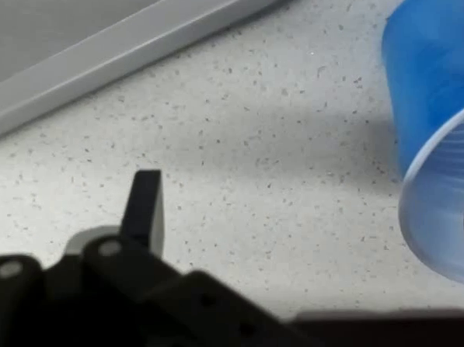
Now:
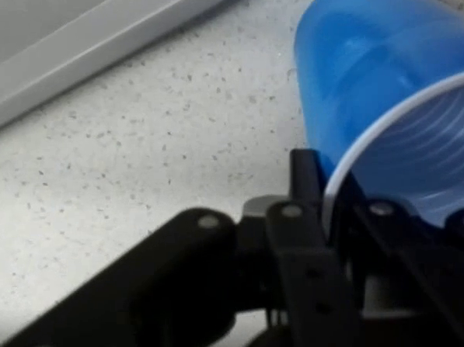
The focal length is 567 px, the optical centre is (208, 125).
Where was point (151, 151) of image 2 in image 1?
[189, 135]
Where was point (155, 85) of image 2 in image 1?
[198, 76]
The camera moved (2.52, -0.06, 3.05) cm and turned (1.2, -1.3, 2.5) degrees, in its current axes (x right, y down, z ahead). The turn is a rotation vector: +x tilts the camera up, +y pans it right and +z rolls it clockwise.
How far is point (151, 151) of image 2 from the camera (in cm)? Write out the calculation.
Match in image 1: (189, 135)
Lens distortion: small
Without the rotation = (189, 135) rotated by (-1.2, 1.3, -2.5) degrees = (203, 147)
Parallax in x = 203 − 151 = 52 px
Pixels from centre = 203 − 208 = -5 px
Depth = (focal length × move right − pixels from centre × move ahead) ÷ parallax = (567 × 2.52 − (-5) × 3.05) ÷ 52 = (1428.84 − (-15.25)) ÷ 52 = 1444.09 ÷ 52 = 27.8 cm
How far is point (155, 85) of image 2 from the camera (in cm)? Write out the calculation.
Match in image 1: (198, 76)
Lens distortion: small
Without the rotation = (198, 76) rotated by (-1.2, 1.3, -2.5) degrees = (209, 88)
Parallax in x = 209 − 155 = 54 px
Pixels from centre = 209 − 208 = 1 px
Depth = (focal length × move right − pixels from centre × move ahead) ÷ parallax = (567 × 2.52 − 1 × 3.05) ÷ 54 = (1428.84 − 3.05) ÷ 54 = 1425.79 ÷ 54 = 26.4 cm
